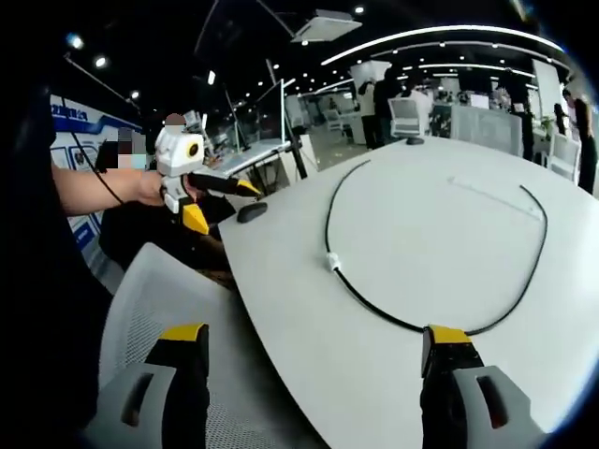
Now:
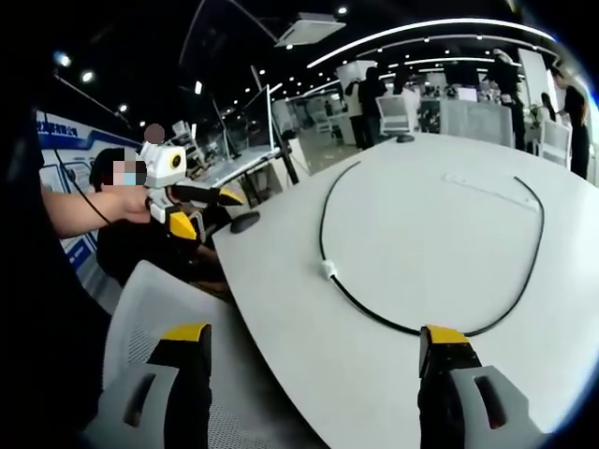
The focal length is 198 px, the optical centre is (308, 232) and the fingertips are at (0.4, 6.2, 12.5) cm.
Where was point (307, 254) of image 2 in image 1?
[312, 247]
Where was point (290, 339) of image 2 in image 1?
[292, 330]
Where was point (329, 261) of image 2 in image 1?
[334, 253]
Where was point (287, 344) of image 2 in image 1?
[289, 336]
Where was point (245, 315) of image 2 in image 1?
[248, 307]
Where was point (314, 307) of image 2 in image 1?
[316, 299]
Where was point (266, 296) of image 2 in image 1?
[270, 286]
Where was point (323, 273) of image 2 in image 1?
[327, 266]
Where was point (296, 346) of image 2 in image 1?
[298, 338]
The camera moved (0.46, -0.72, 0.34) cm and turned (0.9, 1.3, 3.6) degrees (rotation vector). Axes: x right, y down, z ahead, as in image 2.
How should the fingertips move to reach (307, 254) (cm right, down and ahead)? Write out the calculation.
Same point in image 1: (312, 247)
Lens distortion: small
Corrected for the turn = (312, 247) rotated by (-0.9, -1.3, -3.6) degrees = (309, 250)
Disparity in y = 250 - 254 = -4 px, too small to triangulate
Depth by eye: about 37.7 cm
Right of the camera = (x - centre x) * depth / focal length = (307 - 308) * 37.7 / 198 = -0.2 cm
Down from the camera = (y - centre y) * depth / focal length = (254 - 232) * 37.7 / 198 = 4.2 cm
From the fingertips = (right, down, depth) - fingertips = (-0.2, 4.2, 37.7) - (0.4, 6.2, 12.5) = (-0.6, -2.0, 25.2) cm
Between the fingers? no
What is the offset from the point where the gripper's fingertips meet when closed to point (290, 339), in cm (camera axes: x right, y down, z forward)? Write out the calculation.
Same point in image 1: (292, 330)
Lens distortion: too large to triangulate
Depth by eye: about 24.0 cm
Right of the camera: about -2.4 cm
Down from the camera: about 14.4 cm
From the fingertips = (right, down, depth) - fingertips = (-2.4, 14.4, 24.0) - (0.4, 6.2, 12.5) = (-2.8, 8.2, 11.5) cm
Between the fingers? no
